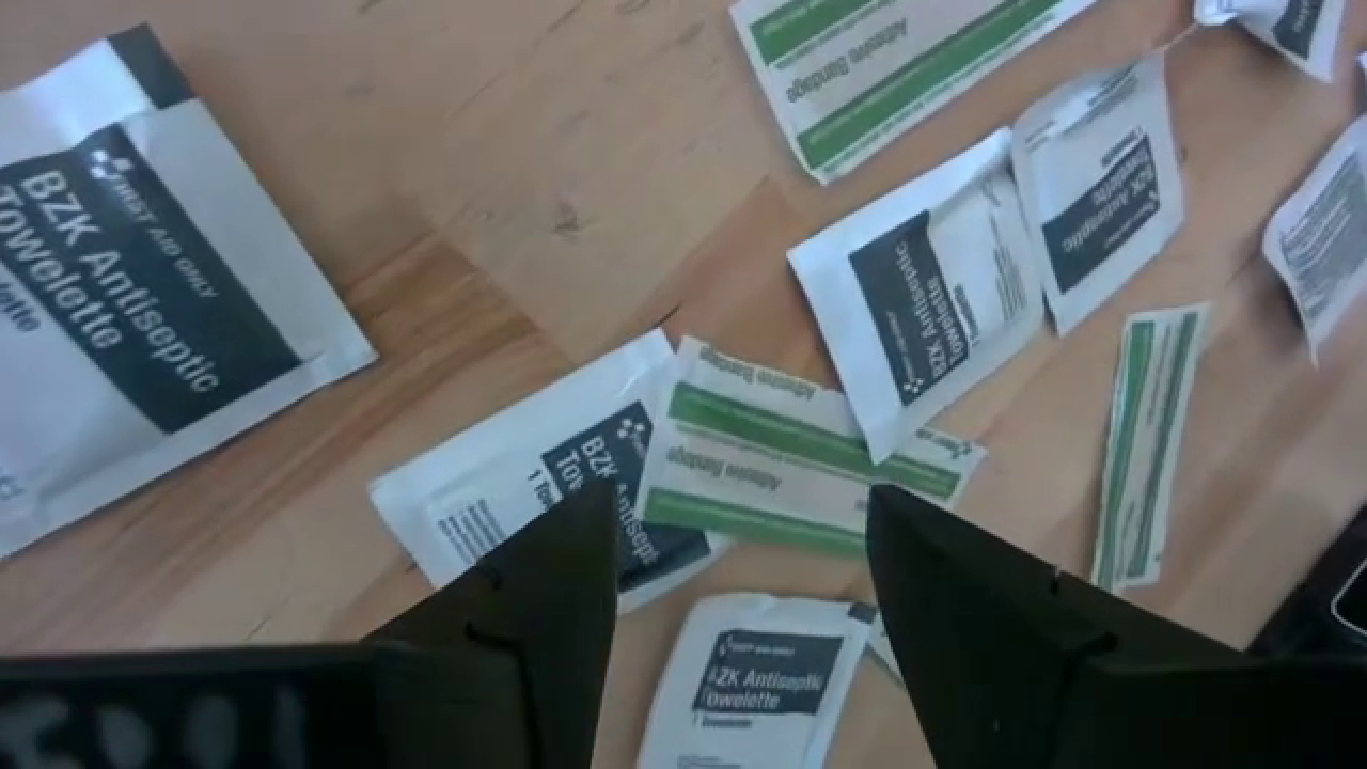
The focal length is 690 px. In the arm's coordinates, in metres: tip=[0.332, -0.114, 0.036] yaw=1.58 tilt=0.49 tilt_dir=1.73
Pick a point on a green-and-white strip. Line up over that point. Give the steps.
Green-and-white strip: pixel (759, 458)
Spot straight below the gripper: (678, 458)
Gap right in the image ≈ 0.017 m
Gap up in the image ≈ -0.003 m
Image right, in the arm's axes = (cos(yaw), sin(yaw)) = (cos(1.58), sin(1.58)) = (-0.009, 1.000)
Image up, in the arm's axes = (-sin(yaw), cos(yaw)) = (-1.000, -0.009)
Move = gap right * image right + gap up * image up = 0.017 * (-0.009, 1.000) + (-0.003) * (-1.000, -0.009) = (0.003, 0.017) m
Goal = tip + move = (0.332, -0.114) + (0.003, 0.017) = (0.335, -0.097) m
Length of the move = sqrt(0.003^2 + 0.017^2) = 0.017 m
Lined up before moving (within 0.02 m)? 0.017 < 0.02, so yes
